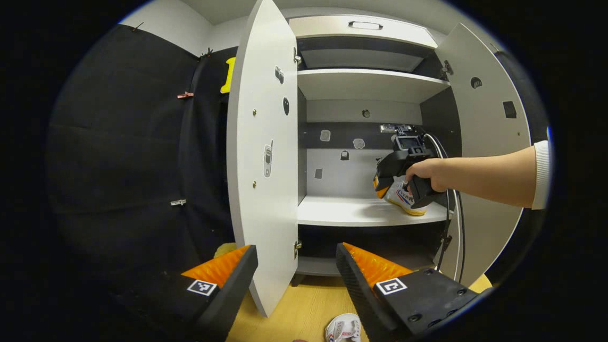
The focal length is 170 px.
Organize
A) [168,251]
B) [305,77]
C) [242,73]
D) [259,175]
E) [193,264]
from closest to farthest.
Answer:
[242,73] < [259,175] < [305,77] < [168,251] < [193,264]

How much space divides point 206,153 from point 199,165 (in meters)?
0.09

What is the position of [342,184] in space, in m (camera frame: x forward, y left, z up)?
(0.666, -0.156, -0.061)

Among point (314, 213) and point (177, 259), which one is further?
point (177, 259)

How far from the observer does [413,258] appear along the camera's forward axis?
0.41 metres

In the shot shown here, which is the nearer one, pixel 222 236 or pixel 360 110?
pixel 360 110

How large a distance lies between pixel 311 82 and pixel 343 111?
218 mm

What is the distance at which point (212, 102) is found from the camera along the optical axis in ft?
2.64

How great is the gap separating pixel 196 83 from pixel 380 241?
136.8 centimetres

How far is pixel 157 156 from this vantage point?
0.62 meters

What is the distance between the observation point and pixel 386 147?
61.5cm

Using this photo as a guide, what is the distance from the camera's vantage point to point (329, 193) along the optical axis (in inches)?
26.73

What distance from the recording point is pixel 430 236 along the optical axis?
0.43 metres

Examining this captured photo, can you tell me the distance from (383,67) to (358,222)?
0.69 m

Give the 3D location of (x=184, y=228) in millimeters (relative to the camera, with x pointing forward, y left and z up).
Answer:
(767, 693, -393)

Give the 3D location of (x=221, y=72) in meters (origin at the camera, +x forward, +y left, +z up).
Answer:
(0.795, 0.503, 0.692)

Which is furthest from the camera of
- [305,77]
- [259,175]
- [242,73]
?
[305,77]

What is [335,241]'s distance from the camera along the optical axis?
600 millimetres

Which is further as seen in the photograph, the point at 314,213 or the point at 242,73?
the point at 314,213

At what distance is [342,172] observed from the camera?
0.66 meters

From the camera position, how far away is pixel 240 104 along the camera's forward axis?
0.535 feet

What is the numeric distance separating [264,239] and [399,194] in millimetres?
427

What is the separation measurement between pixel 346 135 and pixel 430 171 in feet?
1.45
